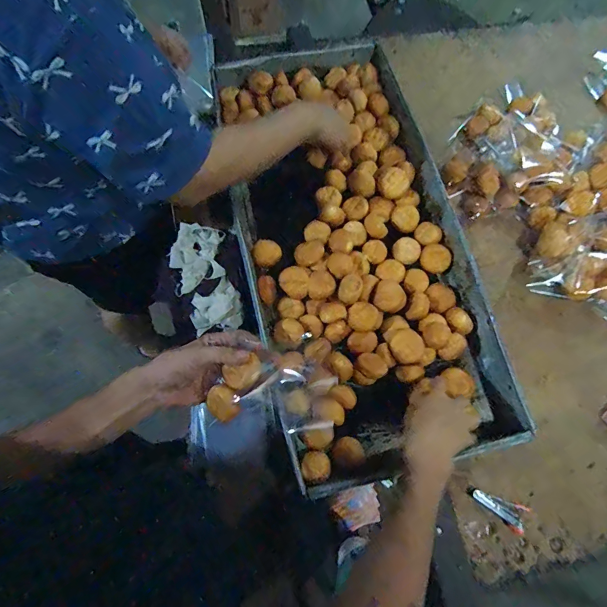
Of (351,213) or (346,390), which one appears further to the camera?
(351,213)

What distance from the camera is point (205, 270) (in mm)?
668

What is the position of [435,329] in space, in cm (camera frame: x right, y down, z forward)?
(21.7, 4.3, 64.0)

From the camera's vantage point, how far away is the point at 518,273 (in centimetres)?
78.0

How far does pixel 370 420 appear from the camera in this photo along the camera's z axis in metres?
0.646

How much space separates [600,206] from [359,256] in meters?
0.517

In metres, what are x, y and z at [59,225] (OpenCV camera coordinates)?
(-0.419, -0.134, 0.671)

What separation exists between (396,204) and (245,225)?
0.954 feet

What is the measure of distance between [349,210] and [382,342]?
0.254 metres

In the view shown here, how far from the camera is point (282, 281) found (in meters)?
0.657

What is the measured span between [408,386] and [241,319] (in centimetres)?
30.5

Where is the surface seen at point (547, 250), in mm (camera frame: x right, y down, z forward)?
(476, -104, 762)

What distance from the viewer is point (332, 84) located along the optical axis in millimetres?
841

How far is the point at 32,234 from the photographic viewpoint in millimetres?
677

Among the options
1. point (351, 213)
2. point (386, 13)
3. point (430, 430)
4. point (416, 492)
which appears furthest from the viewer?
point (386, 13)

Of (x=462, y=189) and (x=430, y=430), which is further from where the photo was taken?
(x=462, y=189)

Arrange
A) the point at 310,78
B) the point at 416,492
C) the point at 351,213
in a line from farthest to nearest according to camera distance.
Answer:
the point at 310,78
the point at 351,213
the point at 416,492

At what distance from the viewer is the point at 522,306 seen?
760 millimetres

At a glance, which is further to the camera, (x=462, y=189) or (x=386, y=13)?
(x=386, y=13)

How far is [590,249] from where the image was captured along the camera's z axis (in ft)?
2.421

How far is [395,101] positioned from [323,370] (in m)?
0.577

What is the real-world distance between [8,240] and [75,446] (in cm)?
44.1

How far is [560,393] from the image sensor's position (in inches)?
28.22
